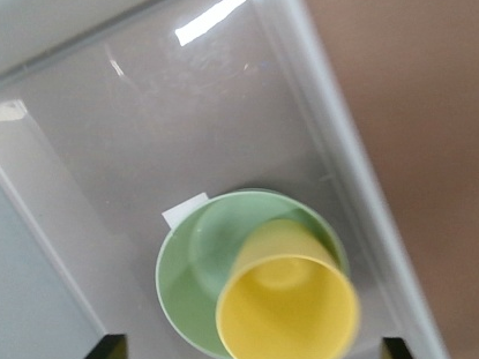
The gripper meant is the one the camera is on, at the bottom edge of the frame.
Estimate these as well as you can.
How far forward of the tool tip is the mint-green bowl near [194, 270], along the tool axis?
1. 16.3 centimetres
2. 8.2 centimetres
1
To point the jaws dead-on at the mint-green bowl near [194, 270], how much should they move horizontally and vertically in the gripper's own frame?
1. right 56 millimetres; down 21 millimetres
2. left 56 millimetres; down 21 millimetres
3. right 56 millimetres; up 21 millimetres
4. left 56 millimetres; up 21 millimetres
2
